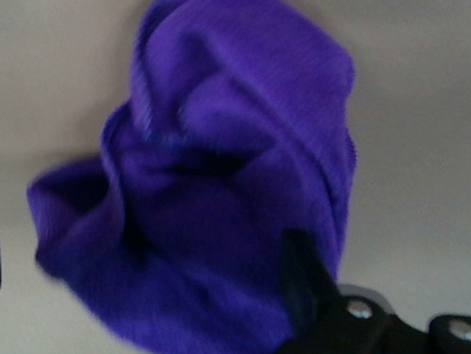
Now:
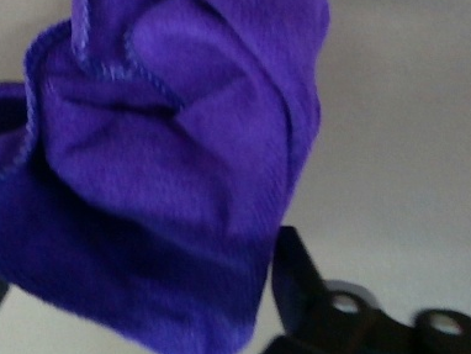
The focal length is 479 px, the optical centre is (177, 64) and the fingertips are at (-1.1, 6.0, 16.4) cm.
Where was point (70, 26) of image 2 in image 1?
[131, 106]
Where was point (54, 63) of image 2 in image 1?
[123, 139]
